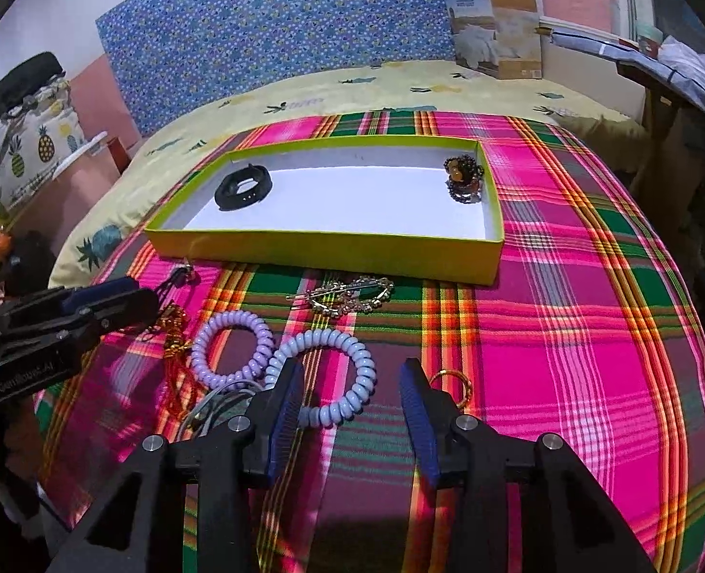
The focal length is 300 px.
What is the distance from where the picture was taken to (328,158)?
282 mm

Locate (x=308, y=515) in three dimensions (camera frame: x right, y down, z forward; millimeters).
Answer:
(-18, 94, 95)

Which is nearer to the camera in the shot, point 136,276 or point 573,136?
point 136,276

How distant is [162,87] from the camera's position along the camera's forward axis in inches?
38.47

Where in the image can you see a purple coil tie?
[231, 350]

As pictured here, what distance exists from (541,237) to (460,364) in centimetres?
12.3

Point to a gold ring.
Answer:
(450, 384)

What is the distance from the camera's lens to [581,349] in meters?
0.12

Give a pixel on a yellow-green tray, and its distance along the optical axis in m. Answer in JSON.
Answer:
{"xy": [328, 246], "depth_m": 0.168}

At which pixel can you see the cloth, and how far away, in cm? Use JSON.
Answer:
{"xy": [568, 306], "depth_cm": 14.4}

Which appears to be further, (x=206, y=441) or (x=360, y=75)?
(x=360, y=75)

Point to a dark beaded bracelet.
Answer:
(463, 177)

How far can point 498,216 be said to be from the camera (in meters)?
0.15

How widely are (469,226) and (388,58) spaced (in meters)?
1.48

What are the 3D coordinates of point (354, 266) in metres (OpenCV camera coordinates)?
(0.001, -0.012, 0.176)

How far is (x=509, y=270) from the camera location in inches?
6.61

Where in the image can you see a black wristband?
(243, 187)

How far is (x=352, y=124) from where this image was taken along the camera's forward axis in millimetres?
378

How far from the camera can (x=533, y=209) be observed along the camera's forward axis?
0.668 ft

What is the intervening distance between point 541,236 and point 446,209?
0.251ft

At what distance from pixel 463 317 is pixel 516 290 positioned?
0.04 meters

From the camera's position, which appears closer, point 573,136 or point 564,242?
point 564,242

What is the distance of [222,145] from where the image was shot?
0.43m
